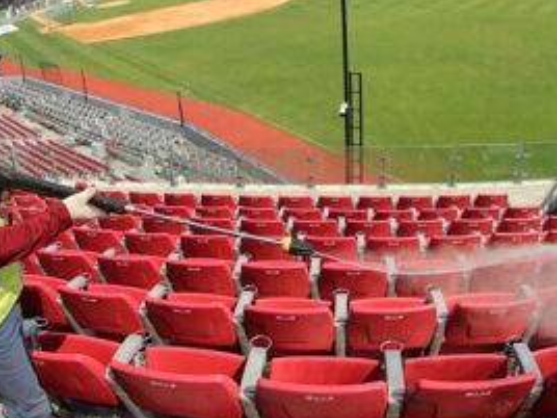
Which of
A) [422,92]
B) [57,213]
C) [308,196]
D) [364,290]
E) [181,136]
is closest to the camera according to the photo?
[57,213]

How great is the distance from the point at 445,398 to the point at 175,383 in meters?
1.40

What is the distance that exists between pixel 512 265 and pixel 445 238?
5.81 ft

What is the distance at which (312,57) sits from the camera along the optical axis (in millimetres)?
31455

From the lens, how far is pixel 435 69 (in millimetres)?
28772

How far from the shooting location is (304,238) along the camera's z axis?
7833mm

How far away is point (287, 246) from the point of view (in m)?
4.72

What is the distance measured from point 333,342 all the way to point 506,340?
1.23 metres

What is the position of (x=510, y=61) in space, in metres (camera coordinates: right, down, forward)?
(9.68, -6.17, 29.91)

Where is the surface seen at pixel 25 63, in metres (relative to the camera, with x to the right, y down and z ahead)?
(-11.63, -6.73, 33.25)

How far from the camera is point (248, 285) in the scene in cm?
647

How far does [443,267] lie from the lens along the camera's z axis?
672 centimetres

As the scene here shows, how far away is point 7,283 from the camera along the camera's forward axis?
11.2ft

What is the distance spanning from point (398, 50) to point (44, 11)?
964 inches

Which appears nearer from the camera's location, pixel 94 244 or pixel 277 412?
pixel 277 412

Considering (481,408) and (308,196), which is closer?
(481,408)

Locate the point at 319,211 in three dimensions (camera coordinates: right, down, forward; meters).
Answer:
(0.59, 0.02, 10.59)

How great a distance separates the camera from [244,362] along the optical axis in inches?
172

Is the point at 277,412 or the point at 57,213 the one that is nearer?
the point at 57,213

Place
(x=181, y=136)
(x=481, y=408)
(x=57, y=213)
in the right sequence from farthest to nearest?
(x=181, y=136) > (x=481, y=408) > (x=57, y=213)

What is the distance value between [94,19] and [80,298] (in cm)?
3995

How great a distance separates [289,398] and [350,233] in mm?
5658

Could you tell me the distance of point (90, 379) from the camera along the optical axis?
13.7 feet
